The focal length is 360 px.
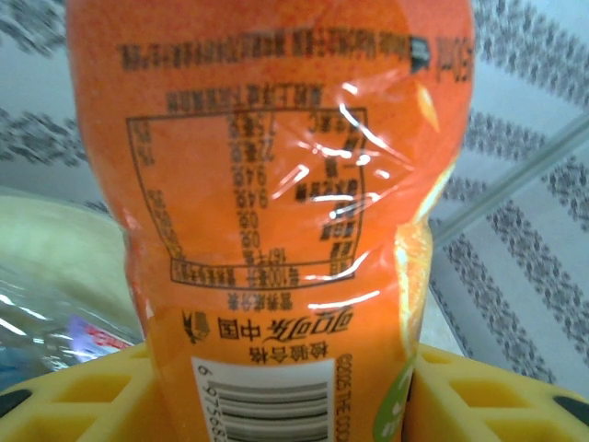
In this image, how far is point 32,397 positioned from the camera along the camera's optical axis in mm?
62

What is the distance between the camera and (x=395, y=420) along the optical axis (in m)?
0.067

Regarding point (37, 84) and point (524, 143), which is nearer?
point (37, 84)

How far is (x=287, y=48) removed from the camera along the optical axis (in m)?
0.039

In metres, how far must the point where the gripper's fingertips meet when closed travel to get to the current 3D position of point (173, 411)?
0.039

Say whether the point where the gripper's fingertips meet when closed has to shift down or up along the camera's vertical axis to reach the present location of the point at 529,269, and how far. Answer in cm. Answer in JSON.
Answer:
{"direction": "down", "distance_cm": 5.9}

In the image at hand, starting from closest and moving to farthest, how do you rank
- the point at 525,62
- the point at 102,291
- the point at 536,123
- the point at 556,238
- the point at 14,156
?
the point at 102,291, the point at 14,156, the point at 525,62, the point at 536,123, the point at 556,238

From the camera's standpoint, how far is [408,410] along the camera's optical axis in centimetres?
7.8

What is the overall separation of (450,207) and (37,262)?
0.780m

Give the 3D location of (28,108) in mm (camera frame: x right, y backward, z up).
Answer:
(-244, -336, 109)

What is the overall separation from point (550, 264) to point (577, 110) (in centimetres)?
29.0

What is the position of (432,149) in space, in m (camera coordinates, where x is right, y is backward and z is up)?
(0.020, -0.051, 0.011)

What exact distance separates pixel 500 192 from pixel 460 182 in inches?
4.66

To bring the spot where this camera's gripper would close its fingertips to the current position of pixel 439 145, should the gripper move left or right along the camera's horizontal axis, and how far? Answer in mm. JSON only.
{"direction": "right", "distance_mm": 21}

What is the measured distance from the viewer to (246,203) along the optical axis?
42 mm

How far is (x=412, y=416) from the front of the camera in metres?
0.076

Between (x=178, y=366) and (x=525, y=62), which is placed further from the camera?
(x=525, y=62)

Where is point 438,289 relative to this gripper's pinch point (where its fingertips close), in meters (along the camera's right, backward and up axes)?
(0.378, -0.816, -0.131)

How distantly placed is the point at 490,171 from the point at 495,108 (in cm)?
20.5

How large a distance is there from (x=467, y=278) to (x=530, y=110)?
412 mm

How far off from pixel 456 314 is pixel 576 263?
0.281 m

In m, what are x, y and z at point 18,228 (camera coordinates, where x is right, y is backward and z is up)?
(-0.188, -0.249, -0.003)

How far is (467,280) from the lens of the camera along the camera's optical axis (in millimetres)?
850

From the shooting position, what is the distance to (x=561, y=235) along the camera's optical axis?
0.688 meters

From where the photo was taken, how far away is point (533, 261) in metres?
0.730

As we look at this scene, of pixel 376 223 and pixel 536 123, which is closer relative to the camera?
pixel 376 223

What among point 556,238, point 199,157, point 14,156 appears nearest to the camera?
point 199,157
